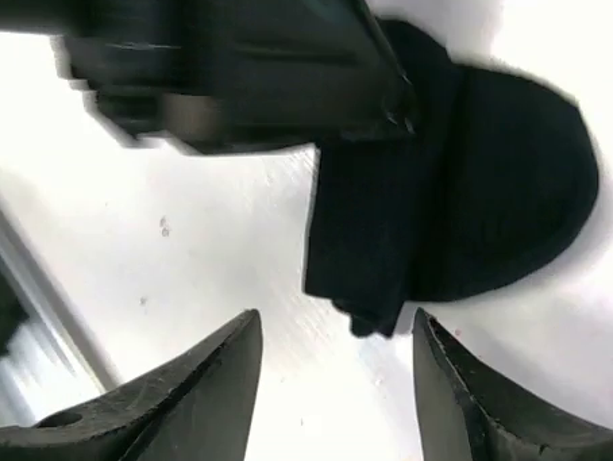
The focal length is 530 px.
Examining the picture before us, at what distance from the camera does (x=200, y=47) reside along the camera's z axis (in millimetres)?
112

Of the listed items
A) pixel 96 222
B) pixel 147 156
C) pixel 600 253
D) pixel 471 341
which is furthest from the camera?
pixel 96 222

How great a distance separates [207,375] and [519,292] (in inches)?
4.78

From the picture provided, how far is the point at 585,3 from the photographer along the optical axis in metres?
0.164

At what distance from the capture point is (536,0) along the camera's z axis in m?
0.172

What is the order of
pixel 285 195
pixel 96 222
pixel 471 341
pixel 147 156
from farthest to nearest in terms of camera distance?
pixel 96 222, pixel 147 156, pixel 285 195, pixel 471 341

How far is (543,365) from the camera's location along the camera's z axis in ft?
0.569

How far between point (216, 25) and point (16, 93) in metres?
0.261

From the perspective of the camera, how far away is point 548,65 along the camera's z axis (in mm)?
170

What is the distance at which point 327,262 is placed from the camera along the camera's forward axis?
198 mm

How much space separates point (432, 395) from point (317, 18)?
0.315 ft

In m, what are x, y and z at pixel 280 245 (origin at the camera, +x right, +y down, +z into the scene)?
(-0.011, 0.007, 0.230)

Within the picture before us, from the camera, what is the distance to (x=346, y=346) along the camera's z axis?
214 mm

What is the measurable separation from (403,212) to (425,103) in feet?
0.124

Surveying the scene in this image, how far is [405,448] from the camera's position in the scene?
20.2 centimetres

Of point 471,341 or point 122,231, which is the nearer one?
point 471,341

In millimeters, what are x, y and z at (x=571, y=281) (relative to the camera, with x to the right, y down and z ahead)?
(88, 17, 168)

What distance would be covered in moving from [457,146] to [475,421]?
12.4cm

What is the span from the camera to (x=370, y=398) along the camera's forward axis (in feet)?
0.686

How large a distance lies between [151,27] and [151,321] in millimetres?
195

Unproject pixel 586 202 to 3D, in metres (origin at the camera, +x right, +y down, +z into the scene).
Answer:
(0.088, -0.009, 0.160)

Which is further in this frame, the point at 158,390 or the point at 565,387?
the point at 565,387

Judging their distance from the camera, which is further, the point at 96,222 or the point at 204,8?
the point at 96,222
